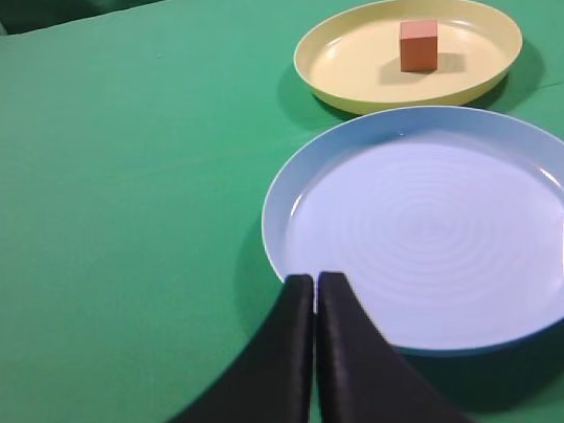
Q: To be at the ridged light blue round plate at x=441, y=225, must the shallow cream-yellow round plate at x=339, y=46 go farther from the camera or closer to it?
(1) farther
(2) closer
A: 2
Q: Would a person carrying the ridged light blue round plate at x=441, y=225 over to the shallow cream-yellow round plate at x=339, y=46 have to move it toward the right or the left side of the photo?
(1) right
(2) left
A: 2
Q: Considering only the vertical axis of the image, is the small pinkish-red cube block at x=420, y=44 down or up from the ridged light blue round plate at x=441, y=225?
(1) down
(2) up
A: 2
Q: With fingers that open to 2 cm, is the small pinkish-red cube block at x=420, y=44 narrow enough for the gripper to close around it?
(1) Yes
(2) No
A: 2
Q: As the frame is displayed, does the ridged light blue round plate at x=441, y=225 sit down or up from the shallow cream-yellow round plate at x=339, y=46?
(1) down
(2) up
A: 1
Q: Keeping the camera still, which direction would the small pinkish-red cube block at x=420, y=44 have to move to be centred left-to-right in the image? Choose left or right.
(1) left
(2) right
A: 1
